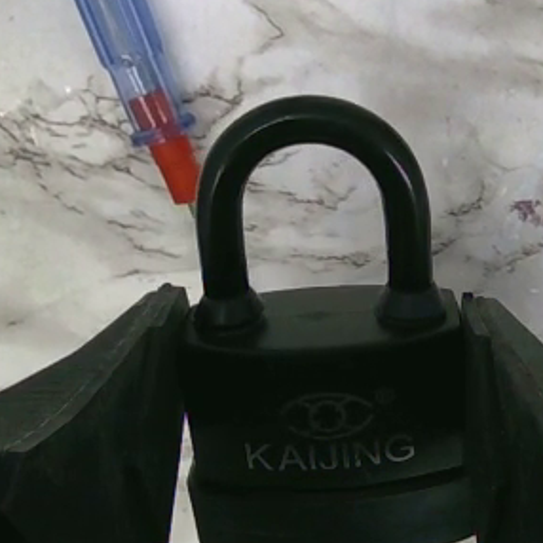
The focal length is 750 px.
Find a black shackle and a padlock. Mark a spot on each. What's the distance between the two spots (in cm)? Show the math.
Black shackle: pixel (293, 120), depth ≈ 12.5 cm
Padlock: pixel (323, 392), depth ≈ 13.1 cm
Gap across the image ≈ 4.7 cm
Depth gap = 13.1 - 12.5 = 0.6 cm
Straight-line distance = √(gap across the image² + depth gap²) = √(4.7² + 0.6²) = 4.7 cm
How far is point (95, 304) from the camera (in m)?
0.30
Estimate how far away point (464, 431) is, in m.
0.14
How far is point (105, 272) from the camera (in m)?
0.29
